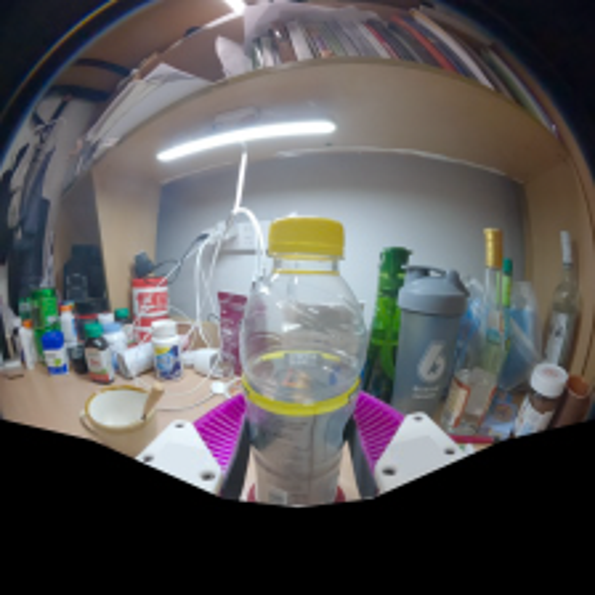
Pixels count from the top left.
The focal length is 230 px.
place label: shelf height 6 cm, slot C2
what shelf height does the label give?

6 cm

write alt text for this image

A fisheye view of a gripper at a cluttered desk, with a clear yellow-capped plastic bottle in front.

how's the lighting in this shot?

A bright white tube light under the shelf lights the desk, and the tube itself looks blown out.

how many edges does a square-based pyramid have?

8 edges

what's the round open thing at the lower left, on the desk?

It's a small pale bowl with a utensil resting in it.

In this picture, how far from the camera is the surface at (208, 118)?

Roughly 0.260 metres.

